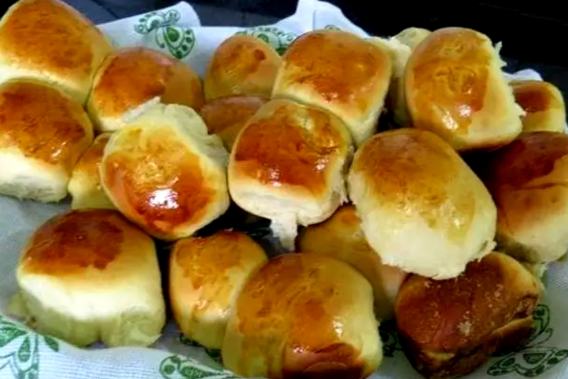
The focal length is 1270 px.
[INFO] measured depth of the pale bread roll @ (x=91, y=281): 23 in
